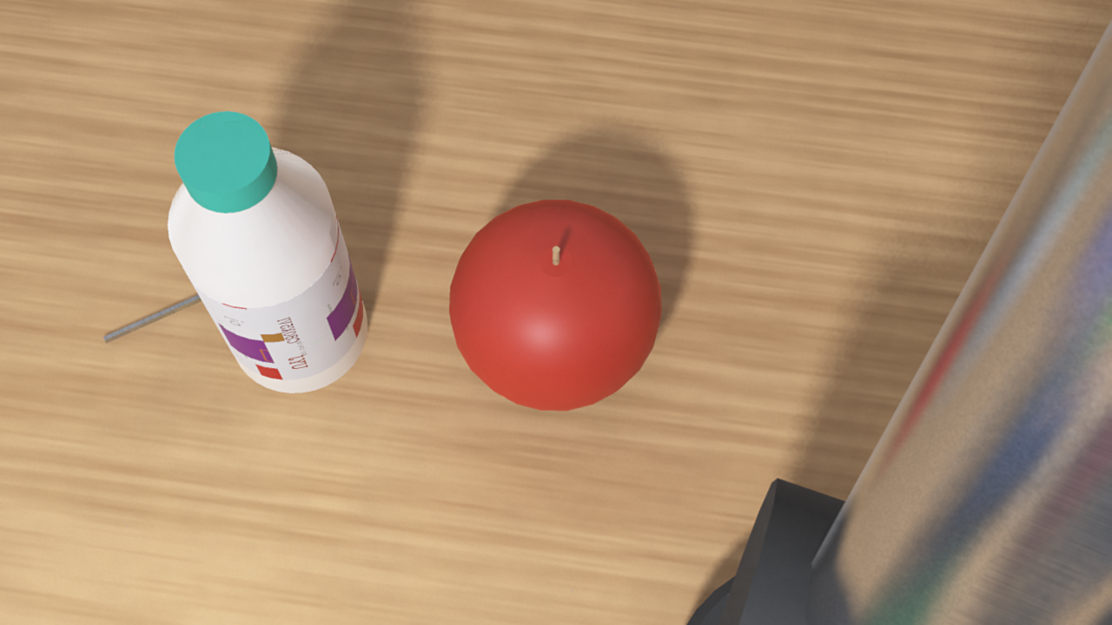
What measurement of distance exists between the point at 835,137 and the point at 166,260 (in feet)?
0.96

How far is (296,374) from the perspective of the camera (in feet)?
1.70

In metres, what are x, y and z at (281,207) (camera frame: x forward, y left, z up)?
(0.434, 0.090, 0.035)

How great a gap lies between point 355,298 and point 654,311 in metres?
0.12

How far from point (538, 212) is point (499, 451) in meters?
0.10

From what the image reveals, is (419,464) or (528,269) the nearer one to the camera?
(528,269)

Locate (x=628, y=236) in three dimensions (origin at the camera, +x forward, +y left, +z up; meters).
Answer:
(0.496, -0.027, 0.028)

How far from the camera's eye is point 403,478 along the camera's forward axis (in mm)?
521

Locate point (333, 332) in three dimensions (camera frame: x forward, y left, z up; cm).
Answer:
(50.2, 8.4, -0.7)

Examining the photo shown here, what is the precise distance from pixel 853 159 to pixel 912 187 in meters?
0.03

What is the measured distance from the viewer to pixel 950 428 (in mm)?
248

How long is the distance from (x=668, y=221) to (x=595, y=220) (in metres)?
0.09

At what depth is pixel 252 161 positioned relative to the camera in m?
0.41

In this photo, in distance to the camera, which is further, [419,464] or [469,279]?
[419,464]

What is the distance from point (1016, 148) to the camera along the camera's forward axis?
584 mm

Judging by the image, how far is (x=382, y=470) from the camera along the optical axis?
523mm

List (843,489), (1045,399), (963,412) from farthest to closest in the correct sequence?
(843,489)
(963,412)
(1045,399)

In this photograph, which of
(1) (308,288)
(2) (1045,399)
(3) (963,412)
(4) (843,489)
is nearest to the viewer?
(2) (1045,399)

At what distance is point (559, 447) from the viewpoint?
52.7 cm

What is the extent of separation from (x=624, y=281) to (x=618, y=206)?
97 millimetres

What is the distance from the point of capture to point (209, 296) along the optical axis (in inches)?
18.08

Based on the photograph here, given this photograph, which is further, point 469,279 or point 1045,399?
point 469,279

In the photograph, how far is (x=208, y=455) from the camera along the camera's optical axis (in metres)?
0.53
